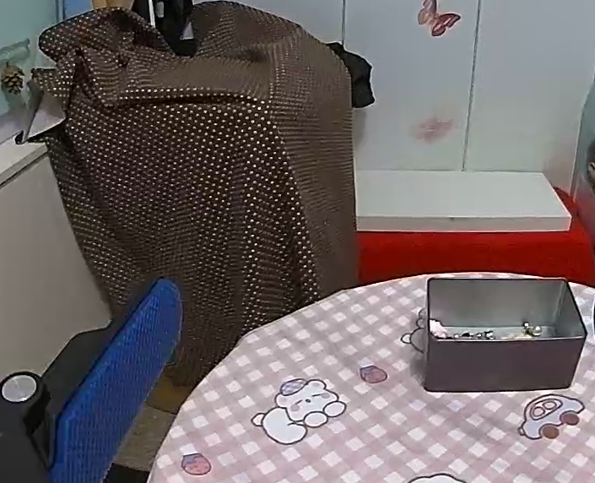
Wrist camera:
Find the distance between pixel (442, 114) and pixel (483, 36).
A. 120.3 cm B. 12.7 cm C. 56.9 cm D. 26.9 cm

D.

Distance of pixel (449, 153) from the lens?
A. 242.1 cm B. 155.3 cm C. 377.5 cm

B.

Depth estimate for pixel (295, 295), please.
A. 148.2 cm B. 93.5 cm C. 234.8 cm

B.

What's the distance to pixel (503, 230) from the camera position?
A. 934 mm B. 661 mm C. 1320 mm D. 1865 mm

C.

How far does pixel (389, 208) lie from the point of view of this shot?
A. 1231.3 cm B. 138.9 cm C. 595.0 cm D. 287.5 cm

B.

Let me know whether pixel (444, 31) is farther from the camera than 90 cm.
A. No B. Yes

B.

